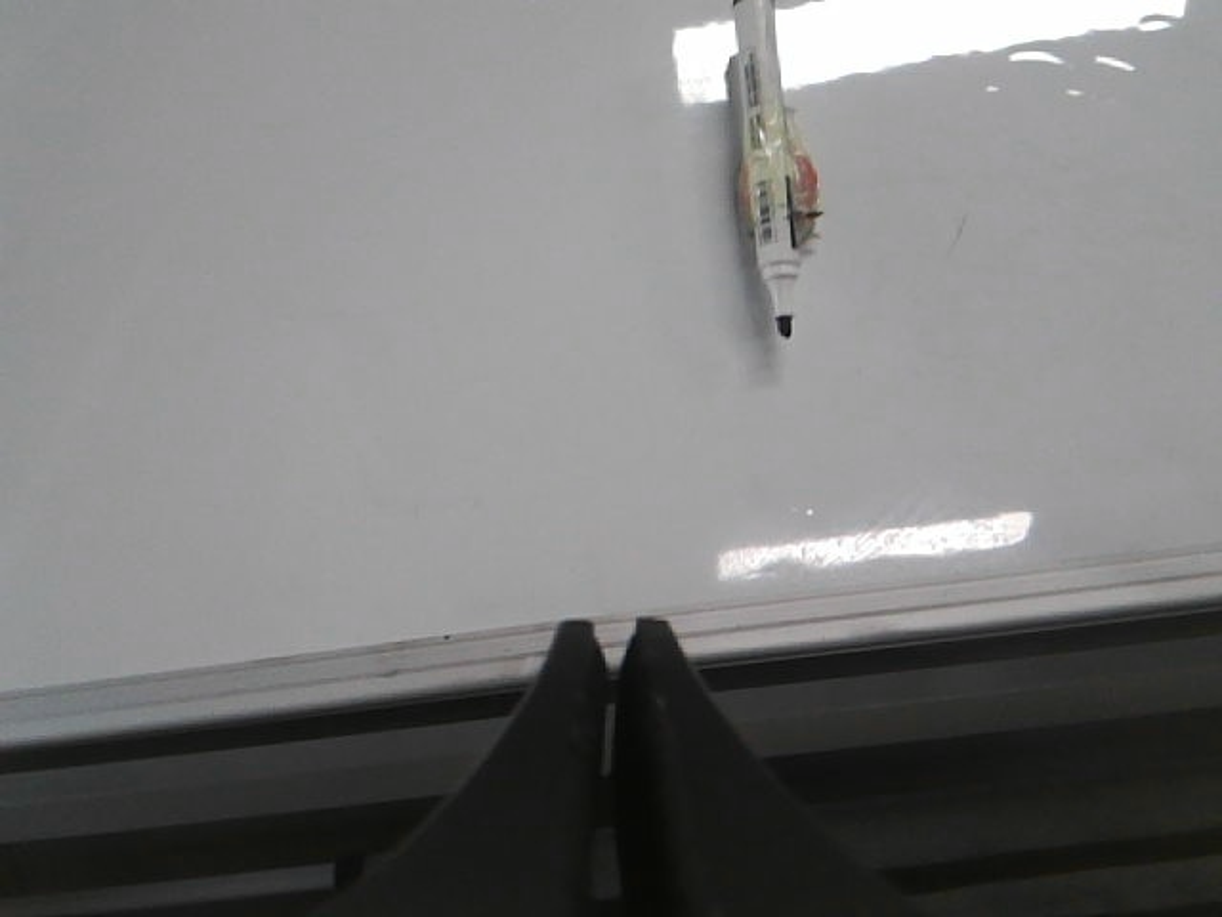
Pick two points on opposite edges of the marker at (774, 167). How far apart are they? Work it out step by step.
Physical span: about 2.8 cm
Edges: (740, 171), (812, 164)
Span in pixels = sqrt((812 - 740)^2 + (171 - 164)^2) = 72 px
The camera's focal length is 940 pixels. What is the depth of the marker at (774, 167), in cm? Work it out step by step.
Depth = focal length * physical span / span in pixels = 940 * 2.8 / 72 = 36.6 cm
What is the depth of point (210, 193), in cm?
36.8
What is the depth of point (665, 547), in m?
0.329
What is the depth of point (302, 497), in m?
0.337
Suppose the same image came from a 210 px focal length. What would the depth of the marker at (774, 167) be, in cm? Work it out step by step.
Depth = focal length * physical span / span in pixels = 210 * 2.8 / 72 = 8.2 cm
